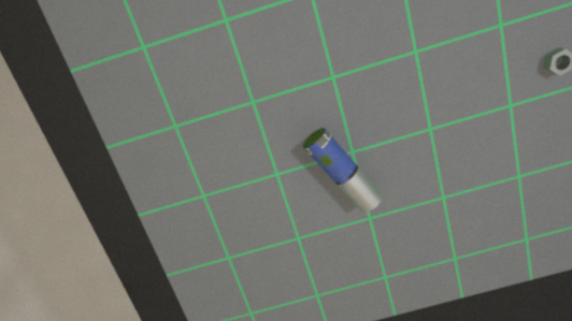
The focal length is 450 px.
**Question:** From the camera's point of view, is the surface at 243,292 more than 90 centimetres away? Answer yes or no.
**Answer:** no

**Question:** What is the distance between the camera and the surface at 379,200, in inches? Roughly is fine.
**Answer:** 13

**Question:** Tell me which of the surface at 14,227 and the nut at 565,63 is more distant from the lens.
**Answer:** surface at 14,227

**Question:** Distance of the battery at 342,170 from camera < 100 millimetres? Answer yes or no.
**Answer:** no

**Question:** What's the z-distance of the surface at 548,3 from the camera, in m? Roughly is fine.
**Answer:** 0.31

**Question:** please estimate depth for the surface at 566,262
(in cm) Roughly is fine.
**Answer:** 39

